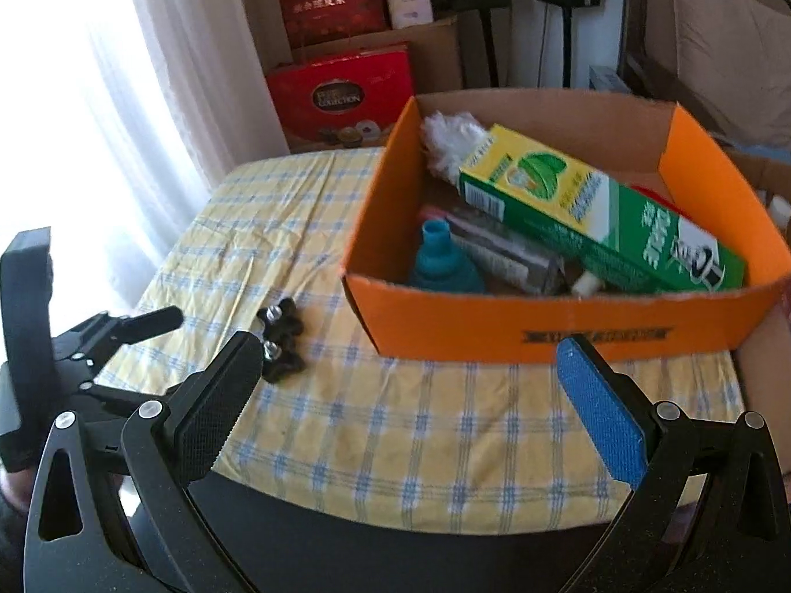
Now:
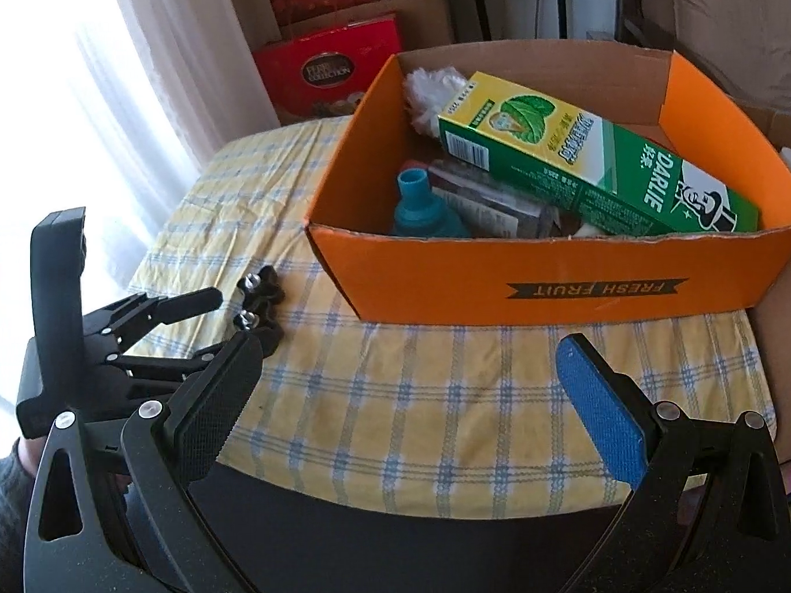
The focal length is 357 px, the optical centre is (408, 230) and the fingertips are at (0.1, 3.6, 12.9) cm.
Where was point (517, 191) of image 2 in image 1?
[527, 241]
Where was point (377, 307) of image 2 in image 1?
[398, 346]
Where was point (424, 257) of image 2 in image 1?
[449, 309]
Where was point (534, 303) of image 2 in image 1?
[542, 347]
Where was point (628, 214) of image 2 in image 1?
[627, 268]
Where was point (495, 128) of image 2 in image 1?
[512, 184]
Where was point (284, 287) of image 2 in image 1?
[304, 319]
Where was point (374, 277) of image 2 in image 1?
[401, 323]
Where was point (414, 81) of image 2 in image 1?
[433, 127]
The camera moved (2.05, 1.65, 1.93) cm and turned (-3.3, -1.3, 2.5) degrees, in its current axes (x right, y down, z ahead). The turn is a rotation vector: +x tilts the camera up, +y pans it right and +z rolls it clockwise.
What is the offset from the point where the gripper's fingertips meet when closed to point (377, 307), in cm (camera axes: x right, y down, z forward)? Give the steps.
In image 1: (398, 346)
Lens distortion: small
Without the rotation = (398, 346) rotated by (3.3, 1.3, -2.5) degrees = (411, 324)
Shift in x = 411 - 377 = 34 px
Pixels from centre = 411 - 408 = 3 px
Depth = (focal length * move right - pixels from centre * move ahead) / shift = (357 * 2.05 - 3 * 1.93) / 34 = (731.85 - 5.79) / 34 = 726.06 / 34 = 21.4 cm
Right of the camera = (x - centre x) * depth / focal length = (377 - 408) * 21.4 / 357 = -1.9 cm
Down from the camera = (y - centre y) * depth / focal length = (307 - 230) * 21.4 / 357 = 4.6 cm
From the fingertips = (right, down, depth) - fingertips = (-1.9, 4.6, 21.4) - (0.1, 3.6, 12.9) = (-2.0, 1.0, 8.5) cm
Between the fingers? no
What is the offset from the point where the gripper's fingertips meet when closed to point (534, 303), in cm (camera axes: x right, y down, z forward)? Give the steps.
In image 1: (542, 347)
Lens distortion: too large to triangulate
Estimated depth: about 18.2 cm
Right of the camera: about 6.8 cm
Down from the camera: about 3.9 cm
From the fingertips = (right, down, depth) - fingertips = (6.8, 3.9, 18.2) - (0.1, 3.6, 12.9) = (6.7, 0.3, 5.3) cm
Between the fingers? no
